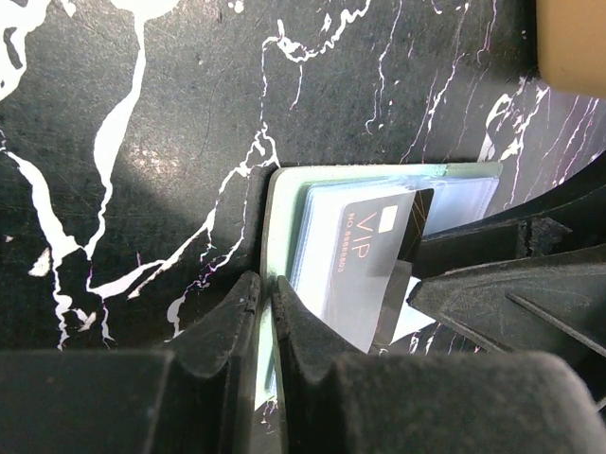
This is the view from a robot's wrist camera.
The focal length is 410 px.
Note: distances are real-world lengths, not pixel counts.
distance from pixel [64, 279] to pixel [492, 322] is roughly 0.152 meters
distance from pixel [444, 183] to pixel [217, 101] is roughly 0.121 meters
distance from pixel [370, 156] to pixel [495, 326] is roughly 0.083 meters
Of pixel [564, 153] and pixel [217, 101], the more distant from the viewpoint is pixel [564, 153].
